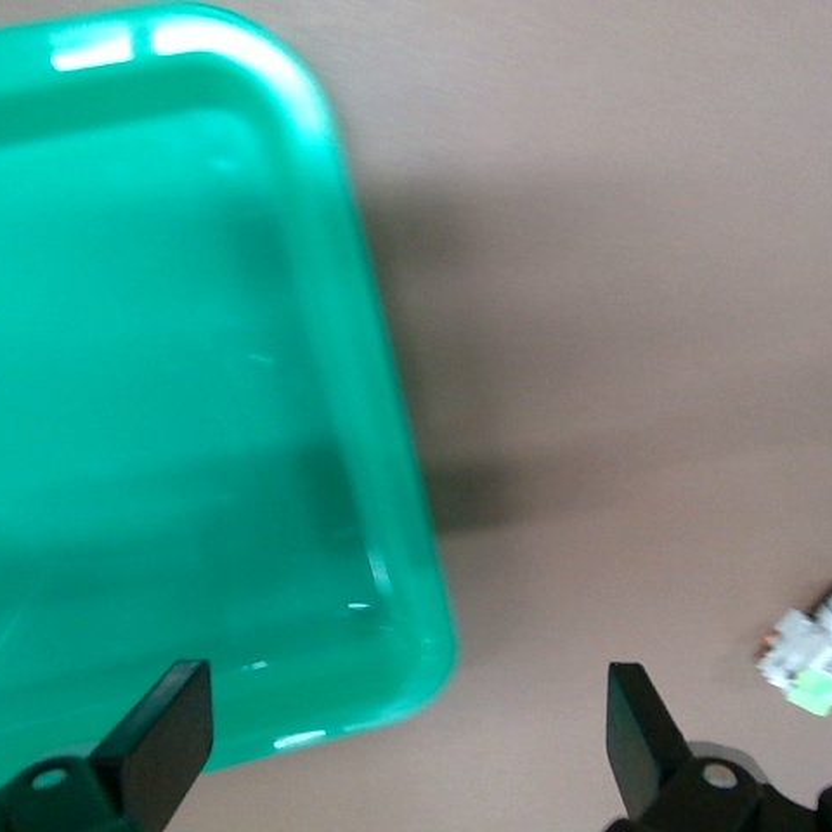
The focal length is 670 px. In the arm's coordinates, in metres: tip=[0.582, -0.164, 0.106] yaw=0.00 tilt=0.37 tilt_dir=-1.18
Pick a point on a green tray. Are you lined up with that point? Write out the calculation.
Green tray: at (155, 455)
Spot straight below the gripper: (390, 500)
Offset right in the image ≈ -0.085 m
Offset up in the image ≈ 0.011 m
Image right, in the arm's axes = (cos(yaw), sin(yaw)) = (cos(0.00), sin(0.00)) = (1.000, 0.000)
Image up, in the arm's axes = (-sin(yaw), cos(yaw)) = (0.000, 1.000)
Move = offset right * image right + offset up * image up = -0.085 * (1.000, 0.000) + 0.011 * (0.000, 1.000) = (-0.085, 0.011) m
Goal = tip + move = (0.582, -0.164) + (-0.085, 0.011) = (0.497, -0.153) m
Distance to move = sqrt((-0.085)^2 + 0.011^2) = 0.086 m
Lined up (within 0.02 m)? 0.086 >= 0.02, so no
